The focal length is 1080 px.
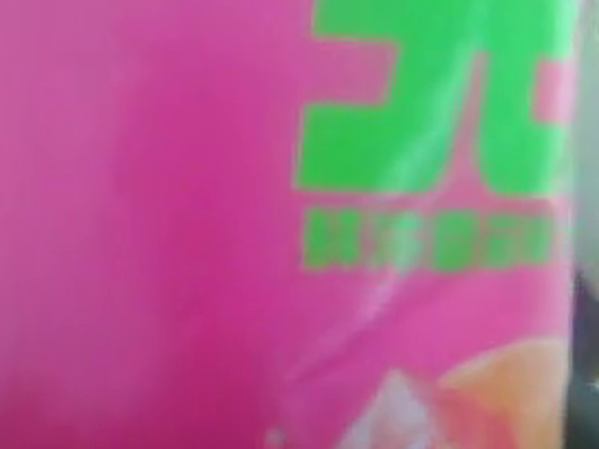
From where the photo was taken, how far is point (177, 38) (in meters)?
0.076

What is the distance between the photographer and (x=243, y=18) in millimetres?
77

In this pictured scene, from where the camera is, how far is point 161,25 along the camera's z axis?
7.6 cm

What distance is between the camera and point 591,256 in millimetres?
400

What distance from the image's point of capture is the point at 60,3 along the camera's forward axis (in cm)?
7.7

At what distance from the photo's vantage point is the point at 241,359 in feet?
0.260

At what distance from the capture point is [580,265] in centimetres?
40.9

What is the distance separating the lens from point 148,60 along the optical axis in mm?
77
